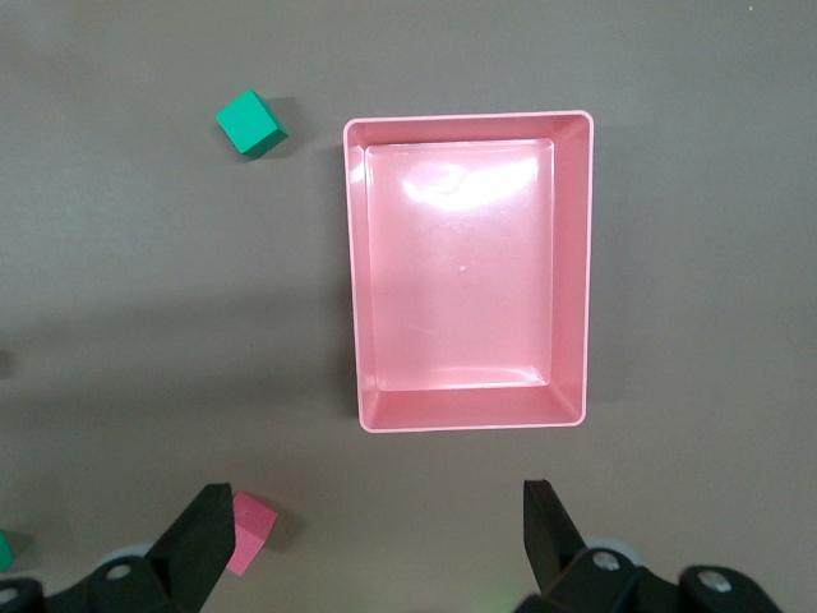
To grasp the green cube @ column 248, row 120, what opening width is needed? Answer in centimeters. 5.2 cm
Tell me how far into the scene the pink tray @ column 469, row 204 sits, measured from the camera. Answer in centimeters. 58.4 cm
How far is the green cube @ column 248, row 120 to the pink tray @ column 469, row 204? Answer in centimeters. 26.1 cm
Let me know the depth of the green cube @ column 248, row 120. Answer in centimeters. 52.0 cm
